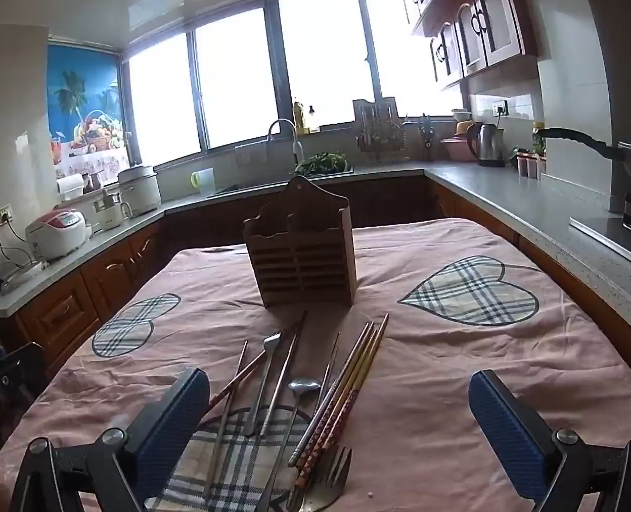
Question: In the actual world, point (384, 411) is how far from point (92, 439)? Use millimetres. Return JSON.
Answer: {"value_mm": 326}

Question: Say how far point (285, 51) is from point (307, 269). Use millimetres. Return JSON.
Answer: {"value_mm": 2140}

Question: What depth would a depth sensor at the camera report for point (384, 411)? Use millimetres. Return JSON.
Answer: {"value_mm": 247}

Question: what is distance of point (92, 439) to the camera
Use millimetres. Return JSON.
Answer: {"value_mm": 238}

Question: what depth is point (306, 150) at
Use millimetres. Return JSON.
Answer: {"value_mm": 1955}

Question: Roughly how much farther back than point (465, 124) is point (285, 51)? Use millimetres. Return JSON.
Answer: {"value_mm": 320}

